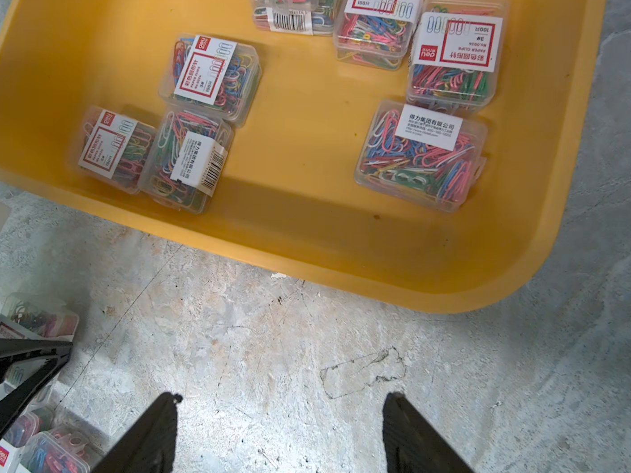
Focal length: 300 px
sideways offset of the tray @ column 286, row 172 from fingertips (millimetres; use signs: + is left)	-7
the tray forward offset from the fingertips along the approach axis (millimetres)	166
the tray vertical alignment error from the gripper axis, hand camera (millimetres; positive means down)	-28
